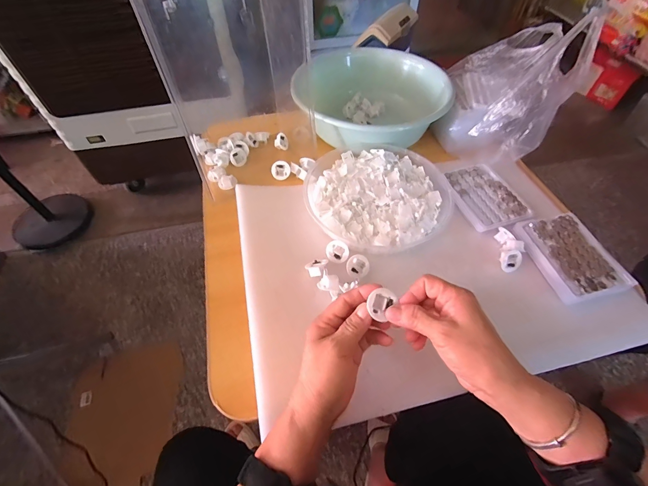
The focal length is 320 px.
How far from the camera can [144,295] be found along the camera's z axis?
48.03 inches

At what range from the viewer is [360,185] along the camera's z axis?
0.517 meters

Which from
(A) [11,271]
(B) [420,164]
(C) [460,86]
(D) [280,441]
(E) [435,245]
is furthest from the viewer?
(A) [11,271]

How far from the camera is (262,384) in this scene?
0.359 meters

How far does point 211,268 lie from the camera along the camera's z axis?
46.3 centimetres

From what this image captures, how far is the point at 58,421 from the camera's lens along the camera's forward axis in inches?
39.43

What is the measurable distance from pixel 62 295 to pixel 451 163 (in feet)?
4.791

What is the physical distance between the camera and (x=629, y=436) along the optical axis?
258 mm

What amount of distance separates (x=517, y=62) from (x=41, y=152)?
2140mm

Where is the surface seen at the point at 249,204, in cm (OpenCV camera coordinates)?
(-11.5, -6.0, 49.3)

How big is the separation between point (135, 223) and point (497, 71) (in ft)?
4.825

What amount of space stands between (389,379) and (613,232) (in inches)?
64.42

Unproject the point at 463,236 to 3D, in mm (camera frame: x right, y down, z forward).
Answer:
(214, -9, 489)

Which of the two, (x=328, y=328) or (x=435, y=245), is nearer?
(x=328, y=328)

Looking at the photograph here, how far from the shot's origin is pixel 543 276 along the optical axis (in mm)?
446

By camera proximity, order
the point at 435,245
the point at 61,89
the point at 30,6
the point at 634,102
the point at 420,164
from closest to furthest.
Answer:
1. the point at 435,245
2. the point at 420,164
3. the point at 30,6
4. the point at 61,89
5. the point at 634,102

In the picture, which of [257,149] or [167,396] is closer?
[257,149]

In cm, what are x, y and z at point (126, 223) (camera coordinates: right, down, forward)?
(-89.3, -8.6, 144.8)

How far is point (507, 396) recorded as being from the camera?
0.262 meters

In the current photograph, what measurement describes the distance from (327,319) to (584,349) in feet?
1.075

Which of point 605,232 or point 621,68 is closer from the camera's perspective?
point 605,232

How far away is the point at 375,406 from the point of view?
1.167 feet

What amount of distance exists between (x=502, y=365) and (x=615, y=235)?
164.1cm
